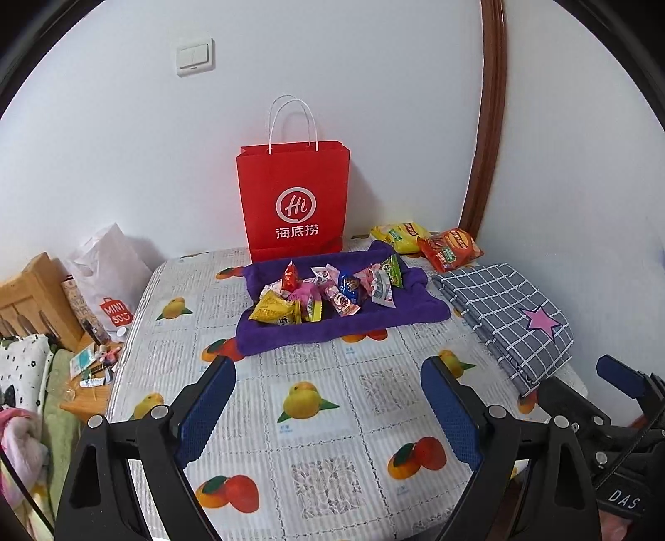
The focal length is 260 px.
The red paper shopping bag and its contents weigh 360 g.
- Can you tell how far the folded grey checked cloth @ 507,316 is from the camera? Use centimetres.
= 43.2
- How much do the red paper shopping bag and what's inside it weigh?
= 360 g
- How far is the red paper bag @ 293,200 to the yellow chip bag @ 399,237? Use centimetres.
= 29.3
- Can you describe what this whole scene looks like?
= A table with a fruit-patterned cloth stands against a white wall, with a red paper shopping bag, a purple towel scattered with small snack packets, two larger snack bags and a dark checked cloth with a pink star on it. To the left are a white plastic bag, a small cluttered wooden surface and part of a wooden bed frame. Dark gripper jaws with blue pads reach in from the bottom of the view.
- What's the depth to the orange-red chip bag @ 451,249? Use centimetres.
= 60.0
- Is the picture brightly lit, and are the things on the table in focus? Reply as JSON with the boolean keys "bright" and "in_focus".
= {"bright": true, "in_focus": true}
